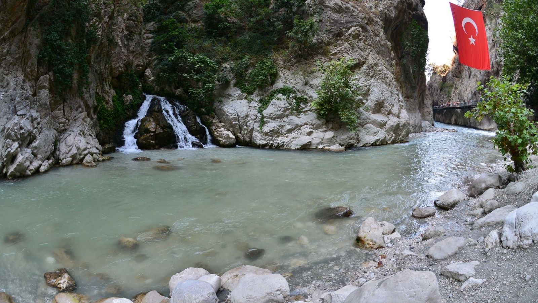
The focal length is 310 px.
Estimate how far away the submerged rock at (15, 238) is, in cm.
551.6
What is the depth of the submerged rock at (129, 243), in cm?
534.0
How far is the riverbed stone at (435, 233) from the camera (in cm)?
501.6
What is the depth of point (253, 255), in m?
5.00
